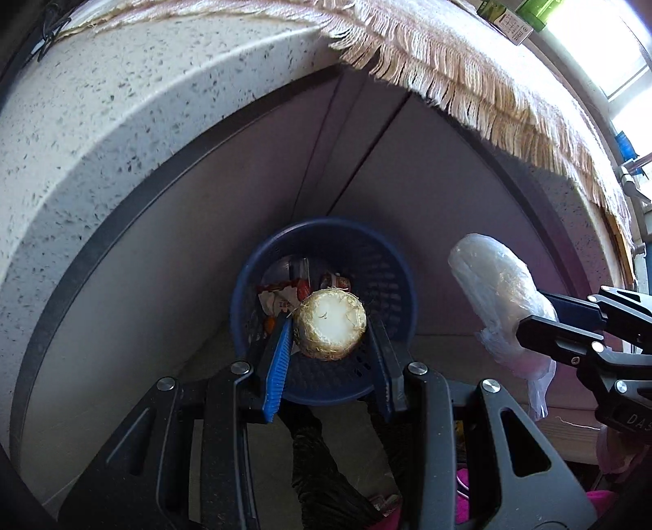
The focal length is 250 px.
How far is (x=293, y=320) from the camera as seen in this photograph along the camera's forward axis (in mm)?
112

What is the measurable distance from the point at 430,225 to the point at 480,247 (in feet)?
0.676

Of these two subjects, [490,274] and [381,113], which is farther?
[381,113]

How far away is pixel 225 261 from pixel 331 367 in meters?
0.241

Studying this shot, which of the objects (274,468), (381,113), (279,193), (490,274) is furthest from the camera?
(274,468)

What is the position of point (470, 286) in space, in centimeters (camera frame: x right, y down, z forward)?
(7.6, 1.5, 11.8)

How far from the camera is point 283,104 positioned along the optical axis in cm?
14.4

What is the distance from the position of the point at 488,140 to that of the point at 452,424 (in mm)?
154

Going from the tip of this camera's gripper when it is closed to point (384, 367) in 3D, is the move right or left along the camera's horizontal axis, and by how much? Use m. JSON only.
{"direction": "right", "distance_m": 0.020}

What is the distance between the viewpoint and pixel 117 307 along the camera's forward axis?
0.135m

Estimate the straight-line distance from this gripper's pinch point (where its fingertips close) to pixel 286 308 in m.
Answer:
0.331

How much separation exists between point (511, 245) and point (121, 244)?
347 millimetres

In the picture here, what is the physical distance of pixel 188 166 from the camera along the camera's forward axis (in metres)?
0.117

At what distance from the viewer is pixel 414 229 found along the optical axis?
339 millimetres

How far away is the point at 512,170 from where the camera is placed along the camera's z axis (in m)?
0.174

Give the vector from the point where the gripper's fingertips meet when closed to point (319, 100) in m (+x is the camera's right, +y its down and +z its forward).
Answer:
(-0.006, -0.165, 0.049)

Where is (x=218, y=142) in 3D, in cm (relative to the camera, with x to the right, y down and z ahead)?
(-6.3, -6.6, 12.4)

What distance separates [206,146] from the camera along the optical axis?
11.8 centimetres

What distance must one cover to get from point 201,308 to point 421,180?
37.6 cm

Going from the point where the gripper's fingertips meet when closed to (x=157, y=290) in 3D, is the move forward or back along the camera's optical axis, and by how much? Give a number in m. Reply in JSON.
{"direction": "forward", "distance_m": 0.054}

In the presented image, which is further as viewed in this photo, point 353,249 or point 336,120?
point 353,249

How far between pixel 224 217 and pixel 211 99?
5.98 inches

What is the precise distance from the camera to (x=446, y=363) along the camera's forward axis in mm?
616

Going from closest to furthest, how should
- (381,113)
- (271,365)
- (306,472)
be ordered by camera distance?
(271,365), (381,113), (306,472)

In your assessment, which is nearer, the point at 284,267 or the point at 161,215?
the point at 161,215

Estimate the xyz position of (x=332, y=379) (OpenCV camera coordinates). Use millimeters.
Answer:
(8, 187, 354)

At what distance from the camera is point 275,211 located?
34.5 centimetres
